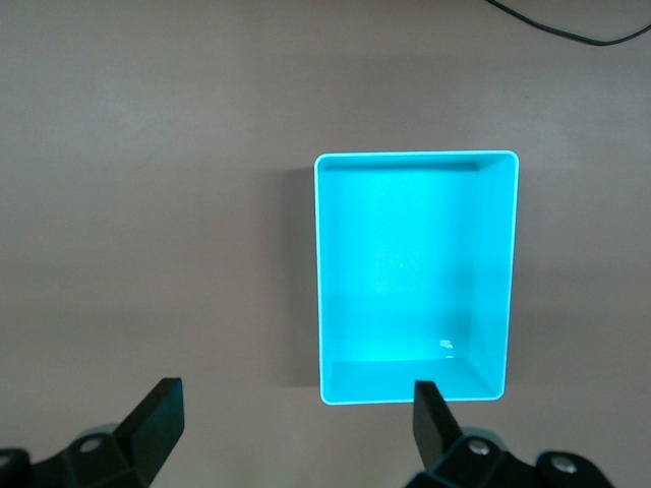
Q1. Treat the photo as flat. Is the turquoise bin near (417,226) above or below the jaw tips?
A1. Above.

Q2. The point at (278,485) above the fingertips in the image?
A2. No.

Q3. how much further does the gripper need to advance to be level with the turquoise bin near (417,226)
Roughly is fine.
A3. 40 cm.

